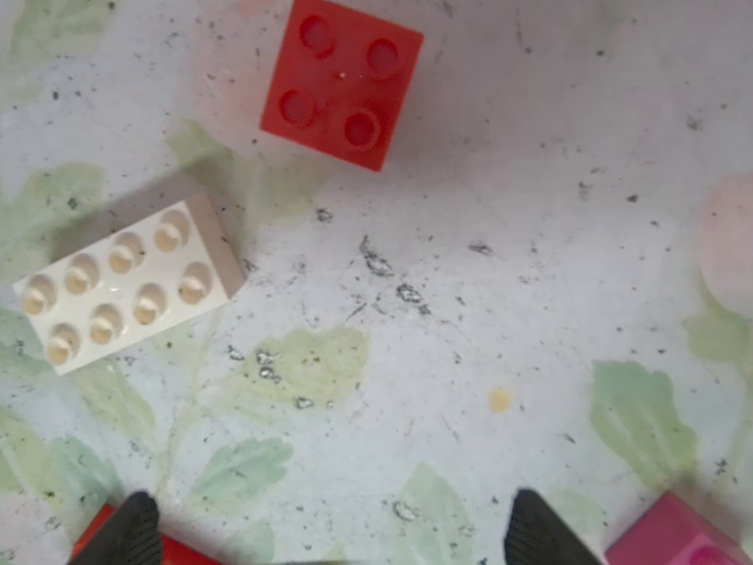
**If a push sent the white eight-stud oblong brick near 130,282 sliding toward the red square four-stud plastic brick near 341,79, which direction would it head from the camera's viewpoint, left or right?**
right

**For someone facing the camera, would it be right to tell them the red square four-stud plastic brick near 341,79 is on their right compared to the white eight-stud oblong brick near 130,282?**
no

